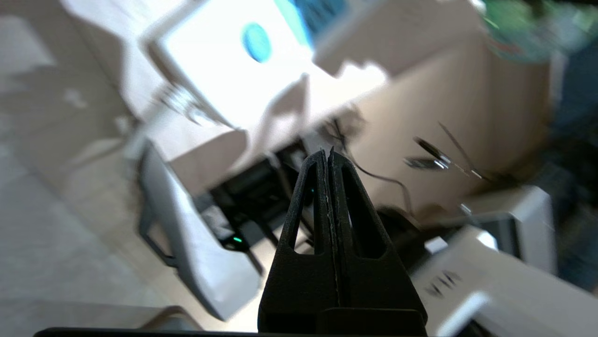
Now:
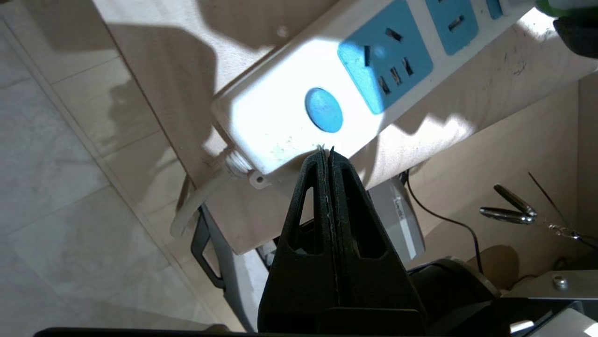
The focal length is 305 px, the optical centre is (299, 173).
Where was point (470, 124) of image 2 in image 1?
[386, 71]
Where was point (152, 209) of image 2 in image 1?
[86, 195]
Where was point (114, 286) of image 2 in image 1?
[51, 282]
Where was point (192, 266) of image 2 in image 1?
[138, 250]
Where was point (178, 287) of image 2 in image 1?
[125, 273]
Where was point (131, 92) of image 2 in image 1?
[46, 67]
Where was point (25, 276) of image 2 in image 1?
out of view
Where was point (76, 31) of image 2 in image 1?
out of view
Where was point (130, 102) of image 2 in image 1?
[46, 79]
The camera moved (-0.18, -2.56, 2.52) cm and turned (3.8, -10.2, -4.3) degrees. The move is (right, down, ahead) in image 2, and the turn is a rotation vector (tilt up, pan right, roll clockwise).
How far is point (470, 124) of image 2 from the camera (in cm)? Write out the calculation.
In image 1: (386, 71)
Lens distortion: small
Without the rotation = (386, 71) rotated by (-3.8, 10.2, 4.3) degrees = (453, 96)
Disparity in y = 96 - 124 = -28 px
Pixels from centre = 96 - 173 = -77 px
Depth = (focal length × move down - pixels from centre × move ahead) / disparity = (305 × (-2.56) - (-77) × 2.52) / (-28) = (-780.8 - (-194.04)) / (-28) = -586.76 / (-28) = 21.0 cm
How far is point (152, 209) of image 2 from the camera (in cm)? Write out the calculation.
In image 1: (86, 195)
Lens distortion: small
Without the rotation = (86, 195) rotated by (-3.8, 10.2, 4.3) degrees = (156, 200)
Disparity in y = 200 - 209 = -9 px, too small to triangulate
Depth ≈ 88.5 cm
